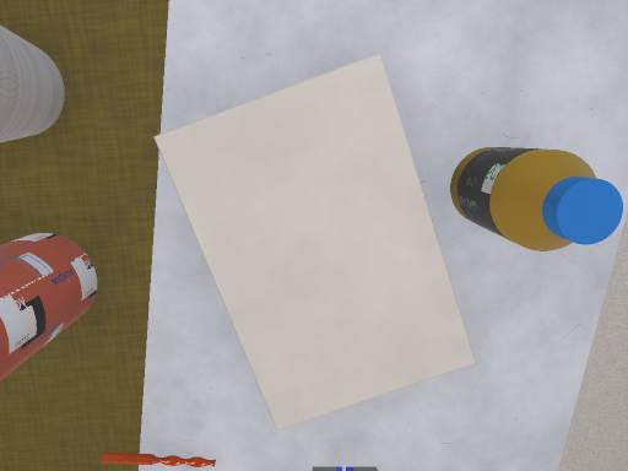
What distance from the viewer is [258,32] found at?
0.979 ft

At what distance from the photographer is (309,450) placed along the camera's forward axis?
36.0 cm

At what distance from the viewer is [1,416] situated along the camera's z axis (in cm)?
34.9

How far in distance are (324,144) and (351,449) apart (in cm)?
23.4

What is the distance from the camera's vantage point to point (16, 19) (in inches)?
11.58

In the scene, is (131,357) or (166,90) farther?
(131,357)

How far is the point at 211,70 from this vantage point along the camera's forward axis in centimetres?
30.2

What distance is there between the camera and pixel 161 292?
33.1cm

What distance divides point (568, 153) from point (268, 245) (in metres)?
0.18

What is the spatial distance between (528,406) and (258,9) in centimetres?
34.4

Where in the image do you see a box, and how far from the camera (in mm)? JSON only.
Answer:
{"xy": [320, 242], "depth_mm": 301}

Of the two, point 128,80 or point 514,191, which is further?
point 128,80

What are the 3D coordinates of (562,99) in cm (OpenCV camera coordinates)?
(16.5, -9.0, 31.2)

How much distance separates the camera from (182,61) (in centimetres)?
30.1

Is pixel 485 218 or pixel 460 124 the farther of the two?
pixel 460 124

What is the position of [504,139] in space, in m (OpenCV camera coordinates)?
(0.129, -0.065, 0.316)

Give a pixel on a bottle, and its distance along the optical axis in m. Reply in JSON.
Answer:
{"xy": [535, 196], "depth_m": 0.226}

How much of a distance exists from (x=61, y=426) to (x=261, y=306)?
188 millimetres

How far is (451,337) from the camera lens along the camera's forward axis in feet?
1.04
